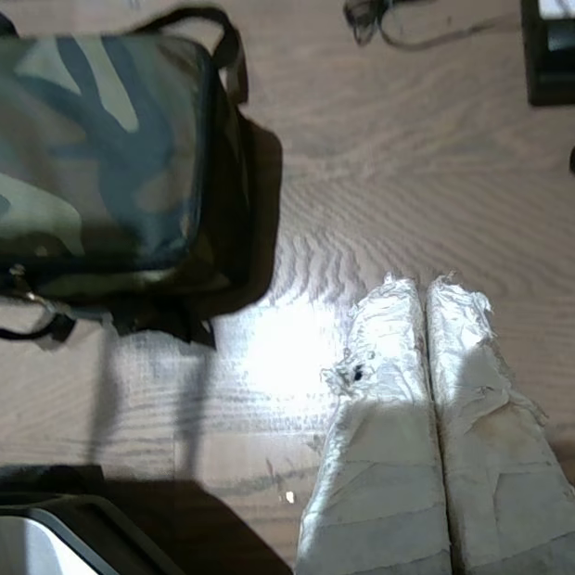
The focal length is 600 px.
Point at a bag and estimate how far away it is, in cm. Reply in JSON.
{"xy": [35, 160], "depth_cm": 47.8}
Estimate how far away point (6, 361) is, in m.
0.642
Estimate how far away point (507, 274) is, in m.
0.630
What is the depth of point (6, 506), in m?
0.375
